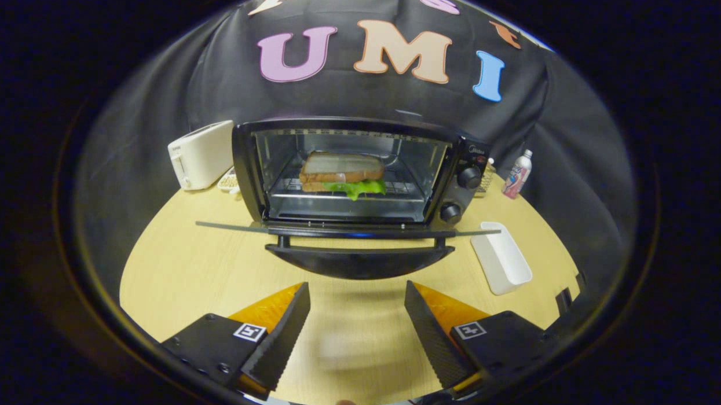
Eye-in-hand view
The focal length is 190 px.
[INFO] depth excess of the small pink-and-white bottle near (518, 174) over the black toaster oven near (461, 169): 222 millimeters.
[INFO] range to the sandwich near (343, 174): 251 millimeters.
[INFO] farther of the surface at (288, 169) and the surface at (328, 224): The surface at (288, 169).
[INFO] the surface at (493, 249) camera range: 235 millimeters.
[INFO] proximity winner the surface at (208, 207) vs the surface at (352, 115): The surface at (208, 207).
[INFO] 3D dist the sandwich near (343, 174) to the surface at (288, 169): 142 millimeters.
